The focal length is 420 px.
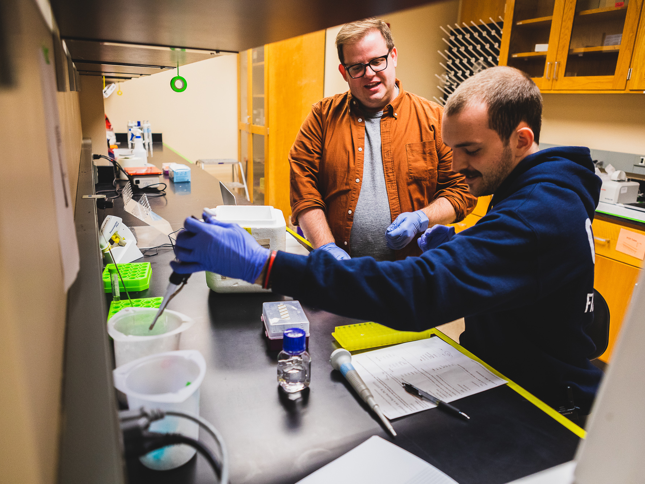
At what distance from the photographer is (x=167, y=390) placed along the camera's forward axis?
722mm

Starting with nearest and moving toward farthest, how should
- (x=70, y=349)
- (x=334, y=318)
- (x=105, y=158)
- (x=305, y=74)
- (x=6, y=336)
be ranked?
(x=6, y=336), (x=70, y=349), (x=334, y=318), (x=105, y=158), (x=305, y=74)

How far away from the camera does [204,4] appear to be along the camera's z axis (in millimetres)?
599

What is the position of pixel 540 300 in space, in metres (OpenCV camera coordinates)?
(0.54, 0.14, 1.04)

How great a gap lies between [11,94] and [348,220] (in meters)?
1.58

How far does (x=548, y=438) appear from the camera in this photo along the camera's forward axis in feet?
2.72

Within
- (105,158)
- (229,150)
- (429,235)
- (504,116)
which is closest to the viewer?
(504,116)

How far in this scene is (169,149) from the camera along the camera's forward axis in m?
4.79

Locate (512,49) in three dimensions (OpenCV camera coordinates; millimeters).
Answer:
(1485, -1503, 3278)

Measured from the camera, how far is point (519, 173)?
3.54 feet

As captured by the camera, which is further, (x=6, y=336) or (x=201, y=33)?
(x=201, y=33)

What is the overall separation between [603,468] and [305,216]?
5.49ft

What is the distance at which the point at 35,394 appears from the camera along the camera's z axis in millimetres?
472

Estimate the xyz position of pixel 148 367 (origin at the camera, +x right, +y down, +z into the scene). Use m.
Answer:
(-0.30, 0.22, 0.71)

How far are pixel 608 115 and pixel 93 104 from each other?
3833mm

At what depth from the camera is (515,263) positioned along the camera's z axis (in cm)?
91

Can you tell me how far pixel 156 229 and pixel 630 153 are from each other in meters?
3.18

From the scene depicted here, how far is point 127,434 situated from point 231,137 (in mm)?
5251

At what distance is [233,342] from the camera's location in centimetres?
111

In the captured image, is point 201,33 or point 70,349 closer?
point 70,349

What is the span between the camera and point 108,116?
4.80 meters

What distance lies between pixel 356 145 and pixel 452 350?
1.12 meters

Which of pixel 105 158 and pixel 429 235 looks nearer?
pixel 429 235
